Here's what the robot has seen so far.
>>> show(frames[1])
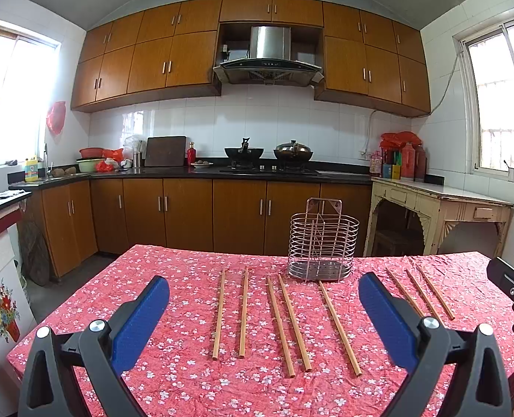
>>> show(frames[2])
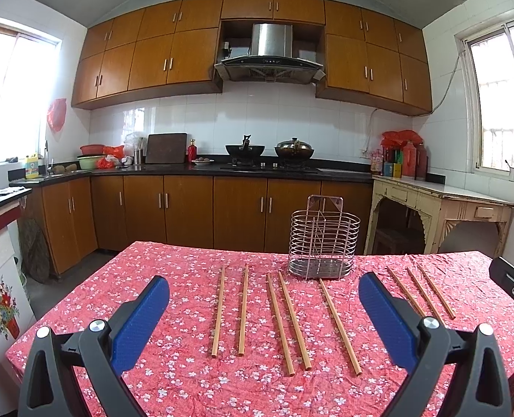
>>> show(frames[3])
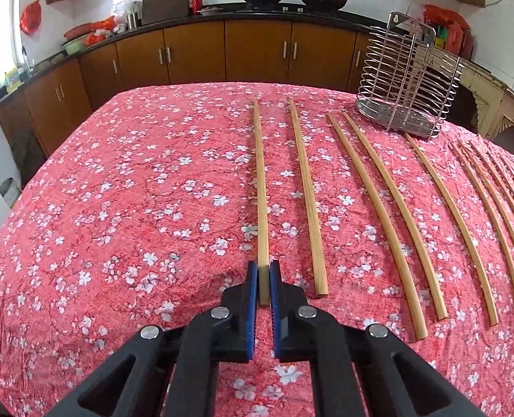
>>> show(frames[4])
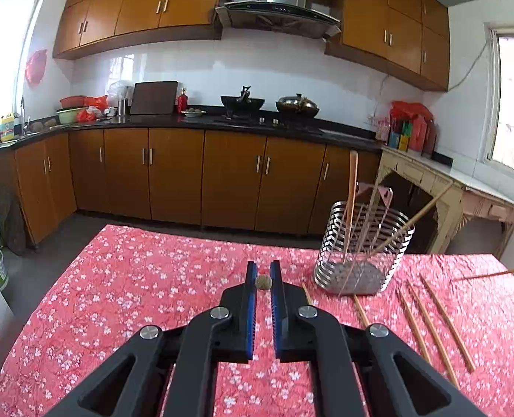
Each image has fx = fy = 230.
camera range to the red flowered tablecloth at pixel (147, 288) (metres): 0.288
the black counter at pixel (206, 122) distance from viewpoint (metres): 1.269
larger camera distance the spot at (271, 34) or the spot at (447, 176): spot at (271, 34)
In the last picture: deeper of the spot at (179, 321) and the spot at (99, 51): spot at (99, 51)
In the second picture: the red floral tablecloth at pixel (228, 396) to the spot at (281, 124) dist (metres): 2.007
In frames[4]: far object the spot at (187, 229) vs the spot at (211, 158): spot at (187, 229)
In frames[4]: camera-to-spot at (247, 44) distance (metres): 1.477
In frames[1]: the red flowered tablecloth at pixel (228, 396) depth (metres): 0.186
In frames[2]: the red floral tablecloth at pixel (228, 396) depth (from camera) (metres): 0.184
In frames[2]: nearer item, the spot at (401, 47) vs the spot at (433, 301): spot at (433, 301)
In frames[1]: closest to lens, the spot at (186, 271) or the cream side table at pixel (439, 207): spot at (186, 271)
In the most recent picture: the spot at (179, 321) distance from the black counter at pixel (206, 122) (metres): 1.226
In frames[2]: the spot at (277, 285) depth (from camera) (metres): 0.425
